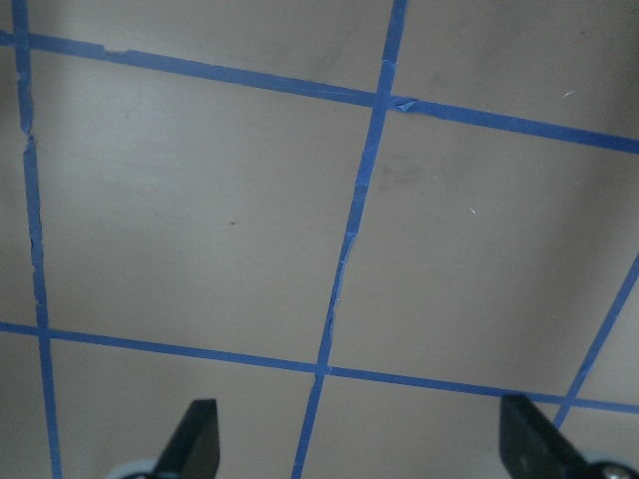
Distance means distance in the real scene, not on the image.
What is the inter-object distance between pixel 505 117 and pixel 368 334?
0.668 ft

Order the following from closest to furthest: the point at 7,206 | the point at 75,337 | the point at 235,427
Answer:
the point at 7,206 → the point at 75,337 → the point at 235,427

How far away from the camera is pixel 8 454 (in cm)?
45.7

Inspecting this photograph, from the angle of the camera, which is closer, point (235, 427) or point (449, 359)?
point (449, 359)

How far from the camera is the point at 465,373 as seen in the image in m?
0.418

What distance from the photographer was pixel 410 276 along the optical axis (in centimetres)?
37.6

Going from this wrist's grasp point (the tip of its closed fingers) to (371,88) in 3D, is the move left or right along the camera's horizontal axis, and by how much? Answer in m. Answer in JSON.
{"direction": "right", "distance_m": 0.023}

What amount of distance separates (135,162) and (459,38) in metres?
0.240

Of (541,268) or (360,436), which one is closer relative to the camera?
(541,268)

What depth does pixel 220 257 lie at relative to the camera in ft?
1.207

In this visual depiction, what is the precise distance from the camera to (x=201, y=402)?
14.2 centimetres

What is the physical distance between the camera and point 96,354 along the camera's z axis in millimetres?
406

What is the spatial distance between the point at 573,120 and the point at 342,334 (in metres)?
0.241

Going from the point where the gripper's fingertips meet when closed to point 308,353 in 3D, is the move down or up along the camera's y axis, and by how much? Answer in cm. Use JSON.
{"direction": "down", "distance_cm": 4.1}

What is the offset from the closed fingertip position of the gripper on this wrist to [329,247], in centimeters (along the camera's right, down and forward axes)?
(-0.5, -5.2, 20.4)

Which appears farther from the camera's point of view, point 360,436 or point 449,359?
point 360,436

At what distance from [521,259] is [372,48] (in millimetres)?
201

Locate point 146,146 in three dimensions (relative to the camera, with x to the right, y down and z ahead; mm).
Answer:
(-124, -68, 331)

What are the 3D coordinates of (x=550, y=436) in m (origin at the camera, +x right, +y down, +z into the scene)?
(0.059, 0.050, 0.118)

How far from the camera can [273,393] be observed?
0.425 m

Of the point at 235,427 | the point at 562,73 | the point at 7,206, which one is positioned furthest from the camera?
the point at 235,427

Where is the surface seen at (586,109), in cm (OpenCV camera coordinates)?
(18.5, -9.2, 32.2)

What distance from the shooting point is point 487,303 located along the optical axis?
38.7cm

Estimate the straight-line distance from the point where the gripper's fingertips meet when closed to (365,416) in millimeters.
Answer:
299

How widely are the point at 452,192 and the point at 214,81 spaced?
18.8cm

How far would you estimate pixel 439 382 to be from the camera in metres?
0.422

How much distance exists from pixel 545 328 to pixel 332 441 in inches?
8.81
